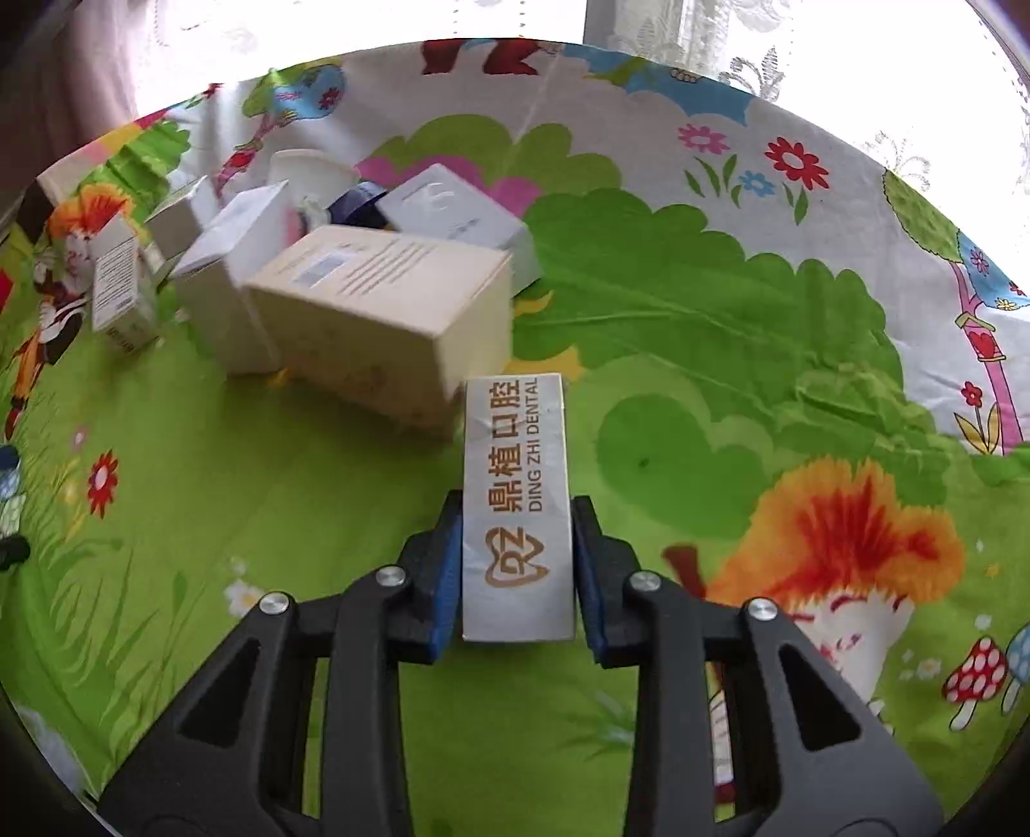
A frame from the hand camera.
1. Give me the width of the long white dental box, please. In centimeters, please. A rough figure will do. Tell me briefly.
3 cm, roughly.
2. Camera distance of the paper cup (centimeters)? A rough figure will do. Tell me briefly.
21 cm, roughly.
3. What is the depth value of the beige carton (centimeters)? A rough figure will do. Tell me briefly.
Around 11 cm.
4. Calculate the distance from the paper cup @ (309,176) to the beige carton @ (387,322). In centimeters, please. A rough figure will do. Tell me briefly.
Roughly 19 cm in a straight line.
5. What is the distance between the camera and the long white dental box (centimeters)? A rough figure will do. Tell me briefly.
It's about 11 cm away.
